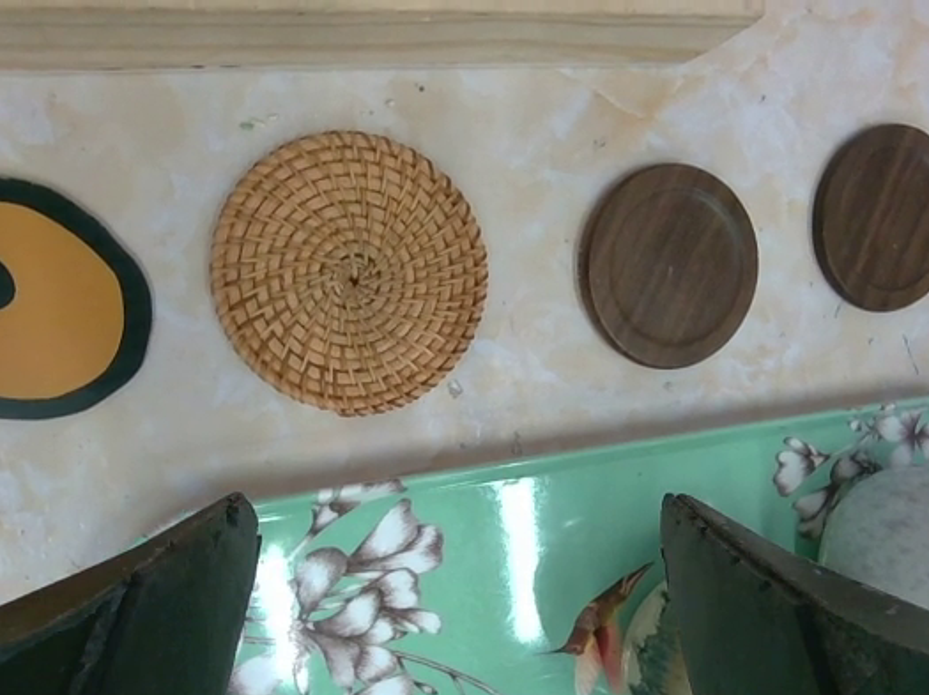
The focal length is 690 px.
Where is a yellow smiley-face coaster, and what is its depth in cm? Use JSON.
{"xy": [15, 305], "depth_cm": 23.8}
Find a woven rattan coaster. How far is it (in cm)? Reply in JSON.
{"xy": [349, 274], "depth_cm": 26.8}
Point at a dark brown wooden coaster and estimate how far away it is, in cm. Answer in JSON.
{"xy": [889, 195], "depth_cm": 33.6}
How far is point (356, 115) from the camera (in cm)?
26.4
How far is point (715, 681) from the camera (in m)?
0.117
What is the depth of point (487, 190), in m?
0.283
